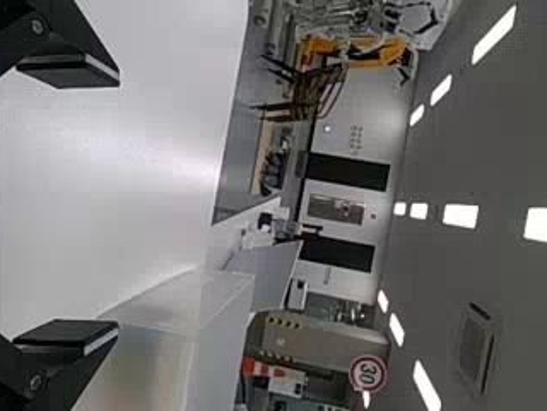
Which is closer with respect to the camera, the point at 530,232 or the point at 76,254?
the point at 76,254

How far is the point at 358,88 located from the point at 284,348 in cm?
662.2

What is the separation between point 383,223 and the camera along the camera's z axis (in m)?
9.54

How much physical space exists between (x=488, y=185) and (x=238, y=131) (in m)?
3.02

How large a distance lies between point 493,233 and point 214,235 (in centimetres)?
386.2

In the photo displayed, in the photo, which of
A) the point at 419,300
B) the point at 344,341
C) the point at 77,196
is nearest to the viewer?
the point at 77,196

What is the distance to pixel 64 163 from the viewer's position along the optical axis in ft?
0.93

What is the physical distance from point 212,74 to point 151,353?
14.21 inches

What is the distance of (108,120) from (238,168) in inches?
150.37

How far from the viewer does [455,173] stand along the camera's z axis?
18.617ft

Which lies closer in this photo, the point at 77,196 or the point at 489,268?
the point at 77,196

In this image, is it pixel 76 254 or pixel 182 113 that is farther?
pixel 182 113

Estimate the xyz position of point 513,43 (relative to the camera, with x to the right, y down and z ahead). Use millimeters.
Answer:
(2925, -1973, 4336)

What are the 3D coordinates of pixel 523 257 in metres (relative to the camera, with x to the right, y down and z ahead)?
(2.237, 0.467, 3.188)

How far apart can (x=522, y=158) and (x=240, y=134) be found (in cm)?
288.7

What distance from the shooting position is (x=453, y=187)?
5.61 meters

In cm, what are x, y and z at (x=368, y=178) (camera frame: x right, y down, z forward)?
(247.3, -69.2, 954.1)

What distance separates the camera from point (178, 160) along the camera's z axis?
0.46 m

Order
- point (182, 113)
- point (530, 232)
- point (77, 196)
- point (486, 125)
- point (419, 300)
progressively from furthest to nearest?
point (419, 300) → point (486, 125) → point (530, 232) → point (182, 113) → point (77, 196)

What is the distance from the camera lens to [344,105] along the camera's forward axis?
31.243ft

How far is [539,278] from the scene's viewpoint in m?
2.90

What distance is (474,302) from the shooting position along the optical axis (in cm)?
407.4

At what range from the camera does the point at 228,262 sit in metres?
1.20
